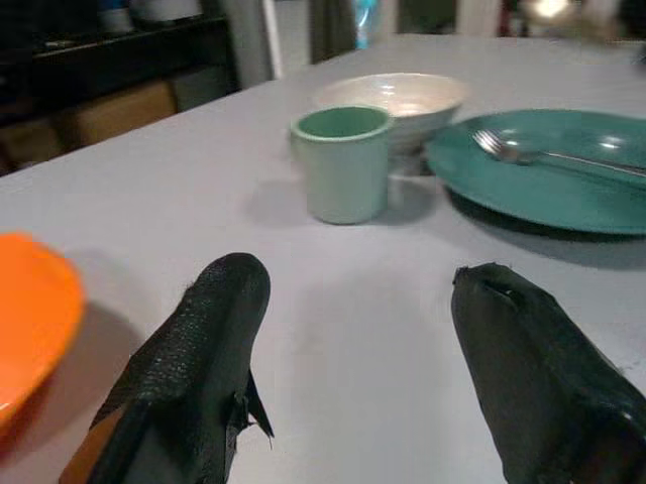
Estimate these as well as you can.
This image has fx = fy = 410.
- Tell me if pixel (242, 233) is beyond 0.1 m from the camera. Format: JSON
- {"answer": true}
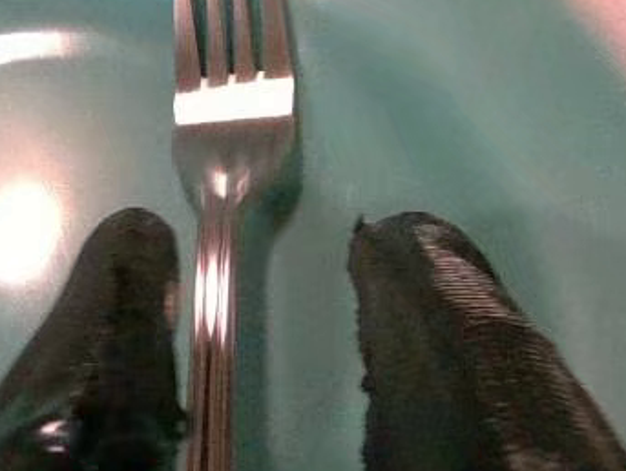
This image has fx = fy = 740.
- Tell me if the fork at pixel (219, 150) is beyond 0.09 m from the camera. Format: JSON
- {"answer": true}
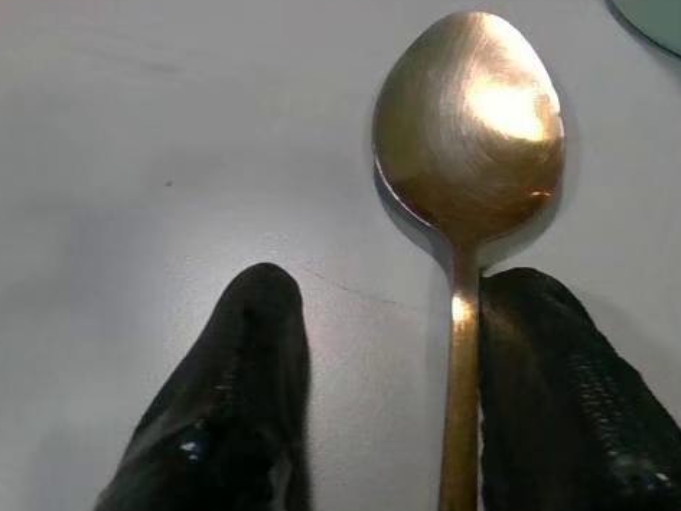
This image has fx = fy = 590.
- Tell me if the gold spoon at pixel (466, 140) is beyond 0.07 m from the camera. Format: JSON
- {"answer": true}
